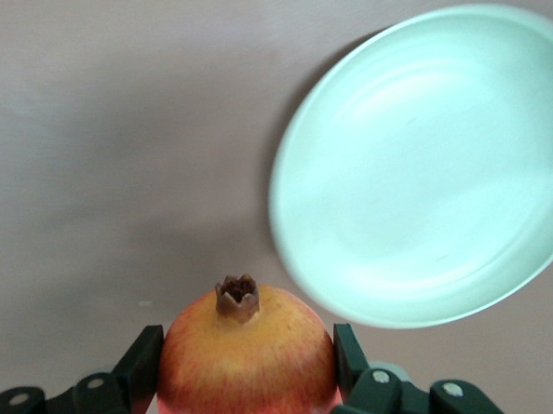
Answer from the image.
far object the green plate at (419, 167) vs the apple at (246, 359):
green plate
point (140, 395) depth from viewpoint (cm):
12.3
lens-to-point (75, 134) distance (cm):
23.1
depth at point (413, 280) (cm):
28.6
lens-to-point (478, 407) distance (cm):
9.4
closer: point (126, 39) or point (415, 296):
point (126, 39)
